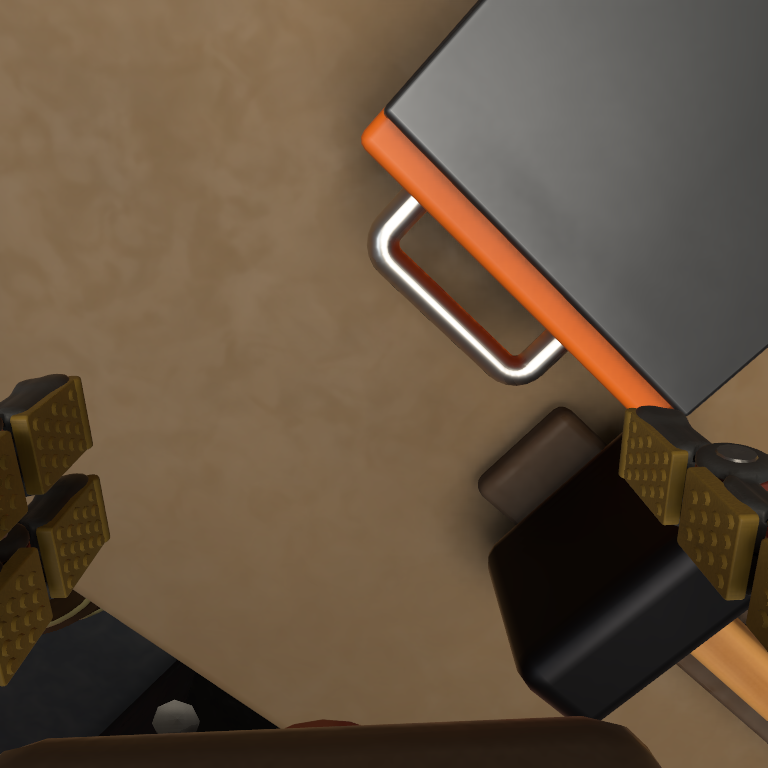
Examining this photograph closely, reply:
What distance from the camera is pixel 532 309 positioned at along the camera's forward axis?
0.929ft

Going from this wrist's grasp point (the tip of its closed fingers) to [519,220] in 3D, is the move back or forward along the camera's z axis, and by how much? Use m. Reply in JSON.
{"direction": "forward", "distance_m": 0.092}

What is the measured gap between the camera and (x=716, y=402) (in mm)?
440

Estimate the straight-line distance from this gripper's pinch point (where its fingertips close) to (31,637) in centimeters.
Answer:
8.0

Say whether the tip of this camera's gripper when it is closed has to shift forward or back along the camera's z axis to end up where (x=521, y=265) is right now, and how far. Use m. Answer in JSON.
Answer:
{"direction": "forward", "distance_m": 0.107}

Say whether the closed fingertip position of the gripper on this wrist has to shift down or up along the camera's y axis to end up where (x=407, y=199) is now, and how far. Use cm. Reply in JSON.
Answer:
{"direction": "up", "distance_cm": 10.2}

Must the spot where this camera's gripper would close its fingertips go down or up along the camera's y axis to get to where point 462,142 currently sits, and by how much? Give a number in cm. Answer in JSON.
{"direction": "up", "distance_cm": 10.6}

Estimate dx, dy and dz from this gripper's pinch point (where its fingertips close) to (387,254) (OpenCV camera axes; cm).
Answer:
(0.7, -7.8, 15.5)

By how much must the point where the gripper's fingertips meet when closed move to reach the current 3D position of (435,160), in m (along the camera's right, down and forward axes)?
(0.025, -0.100, 0.084)

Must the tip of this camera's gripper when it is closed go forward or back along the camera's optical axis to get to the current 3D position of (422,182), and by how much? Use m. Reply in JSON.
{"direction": "forward", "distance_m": 0.096}

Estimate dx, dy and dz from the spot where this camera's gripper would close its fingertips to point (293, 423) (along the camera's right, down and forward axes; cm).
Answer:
(-5.3, 0.9, 26.9)

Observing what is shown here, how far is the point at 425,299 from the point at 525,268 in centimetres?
6.6

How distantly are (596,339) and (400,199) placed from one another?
0.363 feet

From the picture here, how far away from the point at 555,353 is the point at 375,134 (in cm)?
14.7

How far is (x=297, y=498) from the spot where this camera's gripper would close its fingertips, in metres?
0.30

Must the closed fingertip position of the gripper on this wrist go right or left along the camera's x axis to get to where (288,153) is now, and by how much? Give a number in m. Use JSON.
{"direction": "left", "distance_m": 0.048}

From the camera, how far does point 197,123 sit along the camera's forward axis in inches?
14.76

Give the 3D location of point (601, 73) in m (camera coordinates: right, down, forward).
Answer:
(0.078, -0.111, 0.243)

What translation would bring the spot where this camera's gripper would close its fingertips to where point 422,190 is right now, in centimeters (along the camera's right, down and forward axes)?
(2.1, -9.2, 9.7)

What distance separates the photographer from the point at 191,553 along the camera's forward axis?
0.47 m
